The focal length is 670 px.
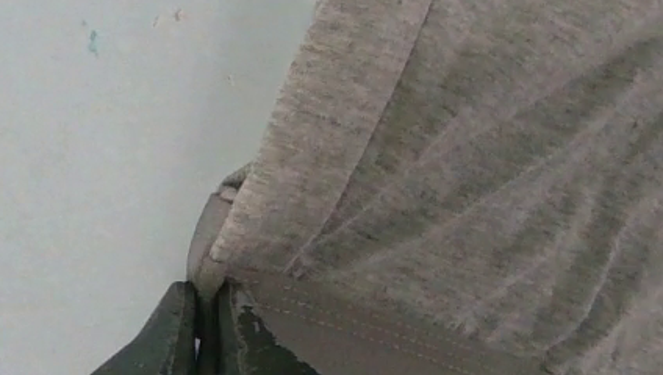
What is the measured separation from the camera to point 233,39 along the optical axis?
5.61 inches

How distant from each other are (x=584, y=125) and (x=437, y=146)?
0.041 meters

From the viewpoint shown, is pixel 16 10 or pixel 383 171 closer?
pixel 16 10

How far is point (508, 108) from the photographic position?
0.165 metres

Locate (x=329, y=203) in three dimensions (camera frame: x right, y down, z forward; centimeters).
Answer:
(-0.1, 0.4, 14.9)

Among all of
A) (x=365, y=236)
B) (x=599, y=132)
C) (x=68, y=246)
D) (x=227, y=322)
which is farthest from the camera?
(x=599, y=132)

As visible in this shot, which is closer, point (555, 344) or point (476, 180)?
point (476, 180)

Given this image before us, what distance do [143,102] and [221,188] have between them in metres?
0.026

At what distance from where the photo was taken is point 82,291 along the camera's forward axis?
5.39 inches

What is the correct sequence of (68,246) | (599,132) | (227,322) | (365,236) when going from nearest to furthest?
(227,322)
(68,246)
(365,236)
(599,132)

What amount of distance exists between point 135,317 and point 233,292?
28 mm

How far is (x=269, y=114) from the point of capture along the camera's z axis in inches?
5.89

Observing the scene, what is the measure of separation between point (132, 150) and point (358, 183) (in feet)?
0.163

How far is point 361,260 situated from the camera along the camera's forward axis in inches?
6.18

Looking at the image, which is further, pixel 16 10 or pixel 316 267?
pixel 316 267

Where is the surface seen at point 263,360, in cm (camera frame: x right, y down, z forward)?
(-1.0, 2.5, 9.7)

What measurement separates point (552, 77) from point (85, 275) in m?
0.116

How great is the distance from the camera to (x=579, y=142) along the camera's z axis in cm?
17.6

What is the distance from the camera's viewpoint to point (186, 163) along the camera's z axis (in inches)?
5.61

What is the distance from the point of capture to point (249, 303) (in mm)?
126

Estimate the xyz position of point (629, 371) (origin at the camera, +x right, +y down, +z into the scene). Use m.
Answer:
(0.082, 0.052, 0.203)

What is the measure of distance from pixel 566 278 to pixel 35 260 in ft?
0.429

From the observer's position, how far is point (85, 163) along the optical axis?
0.434 feet
